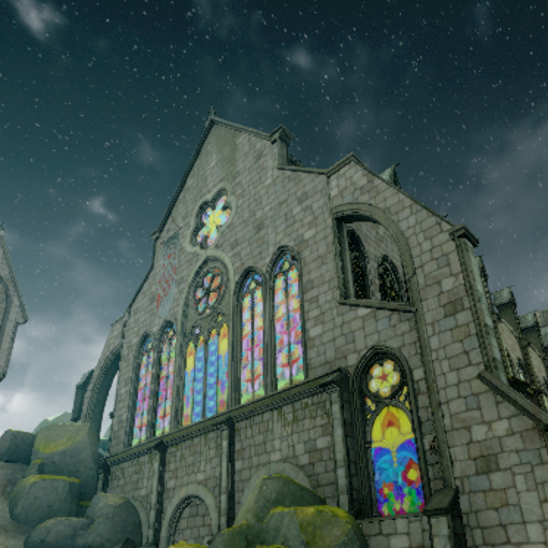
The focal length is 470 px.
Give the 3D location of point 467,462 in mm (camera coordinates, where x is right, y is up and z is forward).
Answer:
(5171, -4982, 11531)

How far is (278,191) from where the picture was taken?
77.1ft

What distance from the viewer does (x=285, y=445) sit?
16.2 metres

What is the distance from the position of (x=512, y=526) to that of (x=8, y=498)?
69.0 feet

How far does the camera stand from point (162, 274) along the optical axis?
29.3m

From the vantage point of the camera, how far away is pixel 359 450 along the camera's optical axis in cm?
1411

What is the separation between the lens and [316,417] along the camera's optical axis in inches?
619

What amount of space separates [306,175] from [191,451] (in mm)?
13431

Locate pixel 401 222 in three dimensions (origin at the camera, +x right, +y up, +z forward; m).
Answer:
(4.57, 1.73, 16.76)

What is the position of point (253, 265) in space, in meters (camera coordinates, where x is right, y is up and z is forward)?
(-0.88, 0.29, 22.62)

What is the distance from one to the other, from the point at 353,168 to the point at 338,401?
9.86 m

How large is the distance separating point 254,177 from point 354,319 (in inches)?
464

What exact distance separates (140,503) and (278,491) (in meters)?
10.6

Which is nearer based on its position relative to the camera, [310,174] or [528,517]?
[528,517]

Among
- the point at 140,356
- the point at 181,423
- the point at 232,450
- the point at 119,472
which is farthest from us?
the point at 140,356

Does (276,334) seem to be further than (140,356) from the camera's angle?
No

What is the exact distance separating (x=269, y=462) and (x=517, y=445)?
8831 mm

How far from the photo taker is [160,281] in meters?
29.0

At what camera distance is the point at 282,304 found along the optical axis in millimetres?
36915

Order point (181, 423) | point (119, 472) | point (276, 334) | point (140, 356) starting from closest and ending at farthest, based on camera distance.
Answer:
point (276, 334)
point (181, 423)
point (119, 472)
point (140, 356)

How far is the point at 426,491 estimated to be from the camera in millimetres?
11921

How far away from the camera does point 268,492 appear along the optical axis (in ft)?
44.7

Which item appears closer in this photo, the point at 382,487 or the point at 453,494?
the point at 453,494
